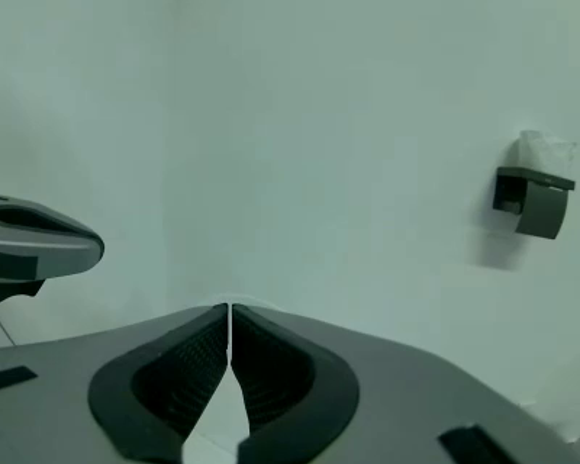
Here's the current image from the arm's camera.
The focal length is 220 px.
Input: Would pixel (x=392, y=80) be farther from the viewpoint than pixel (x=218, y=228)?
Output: No.
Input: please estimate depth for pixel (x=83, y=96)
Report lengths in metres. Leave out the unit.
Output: 0.321
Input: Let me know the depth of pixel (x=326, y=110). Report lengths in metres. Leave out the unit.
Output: 0.512
